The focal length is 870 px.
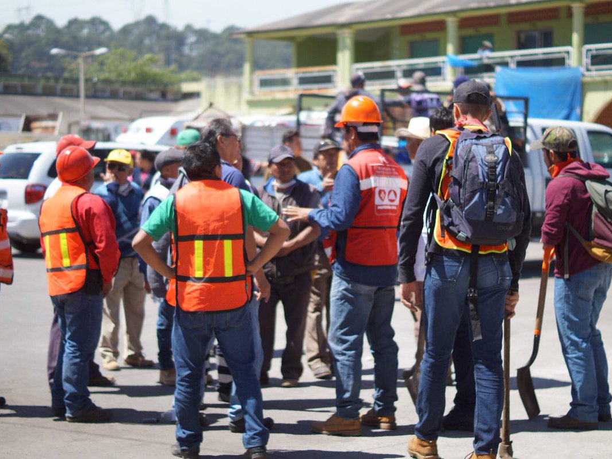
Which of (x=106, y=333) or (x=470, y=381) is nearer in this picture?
(x=470, y=381)

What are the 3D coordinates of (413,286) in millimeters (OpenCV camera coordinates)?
(643, 338, 5168)

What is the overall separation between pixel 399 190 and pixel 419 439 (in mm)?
1823

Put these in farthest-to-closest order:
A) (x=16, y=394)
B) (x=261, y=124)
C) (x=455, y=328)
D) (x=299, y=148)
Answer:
1. (x=261, y=124)
2. (x=299, y=148)
3. (x=16, y=394)
4. (x=455, y=328)

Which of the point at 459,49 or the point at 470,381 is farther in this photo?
the point at 459,49

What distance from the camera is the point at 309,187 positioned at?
757 centimetres

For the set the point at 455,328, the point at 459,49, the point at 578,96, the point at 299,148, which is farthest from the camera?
the point at 459,49

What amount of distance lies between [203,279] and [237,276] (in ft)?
0.66

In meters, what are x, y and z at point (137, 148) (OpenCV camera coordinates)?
(-3.26, -1.58, 16.85)

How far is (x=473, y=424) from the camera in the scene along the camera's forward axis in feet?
18.9

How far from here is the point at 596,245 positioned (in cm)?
589

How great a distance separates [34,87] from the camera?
6184cm

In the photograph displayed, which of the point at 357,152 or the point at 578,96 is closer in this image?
the point at 357,152

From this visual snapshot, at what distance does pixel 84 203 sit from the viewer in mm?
6133

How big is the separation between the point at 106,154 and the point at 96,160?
9999 mm

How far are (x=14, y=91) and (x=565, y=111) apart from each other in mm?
44219

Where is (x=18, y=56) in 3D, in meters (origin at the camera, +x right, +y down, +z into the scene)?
(-26.45, -15.88, 80.09)

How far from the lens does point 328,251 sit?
8.76 m

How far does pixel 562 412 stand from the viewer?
6.38 metres

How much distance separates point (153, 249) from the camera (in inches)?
208

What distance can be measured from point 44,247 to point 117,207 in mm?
1877

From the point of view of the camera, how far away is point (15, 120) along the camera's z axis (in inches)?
2047

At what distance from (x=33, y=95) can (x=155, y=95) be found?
1172 cm
